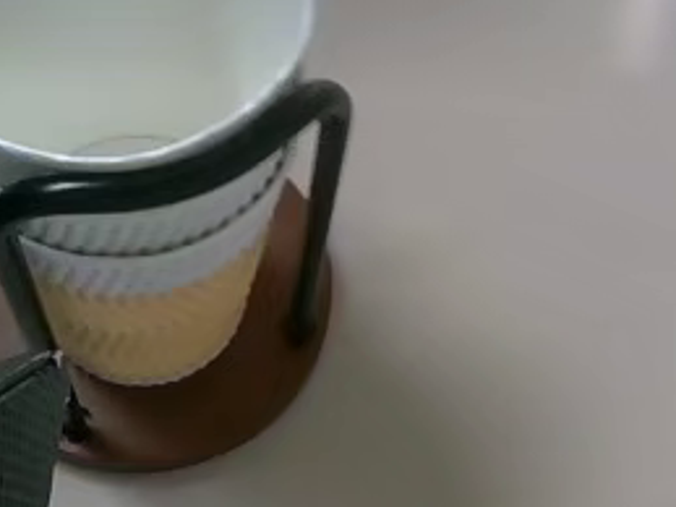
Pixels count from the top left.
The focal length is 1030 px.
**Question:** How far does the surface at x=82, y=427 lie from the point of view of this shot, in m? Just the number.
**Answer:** 0.261

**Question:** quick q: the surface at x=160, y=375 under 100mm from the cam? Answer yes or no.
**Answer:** no

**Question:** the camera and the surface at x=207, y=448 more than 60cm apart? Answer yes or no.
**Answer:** no

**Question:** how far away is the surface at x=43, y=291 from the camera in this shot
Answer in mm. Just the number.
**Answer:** 217

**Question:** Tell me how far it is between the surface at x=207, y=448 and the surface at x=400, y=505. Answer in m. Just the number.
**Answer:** 0.053

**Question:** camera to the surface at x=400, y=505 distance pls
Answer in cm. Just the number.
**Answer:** 27.1

